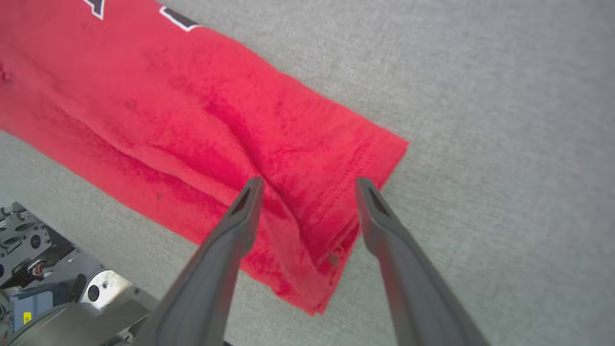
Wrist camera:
Prompt: How far is the point at <188, 222> from the hem located at <356, 163>?
Response: Straight line: 113 millimeters.

Prompt: Find out if the point at <564, 43> is farther than 300 millimeters from the camera
Response: nope

Prompt: The hem located at <356, 163> or the point at <125, 106>: which one is farther away from the camera?
Response: The point at <125, 106> is further away.

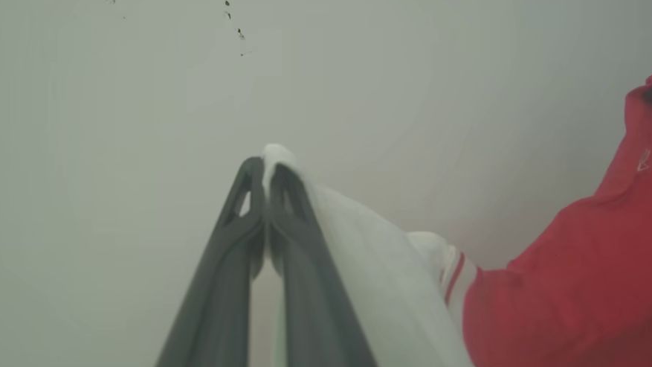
Prompt: How far is the plain pale wall located at <104, 108> from the point at <208, 30>?
Response: Straight line: 130 millimeters.

Prompt: Find out if the point at <118, 17> is farther than 500 millimeters from the camera
Response: nope

Prompt: The plain pale wall located at <104, 108> or the point at <260, 90>: which one is farther away from the camera?
Response: The point at <260, 90> is further away.

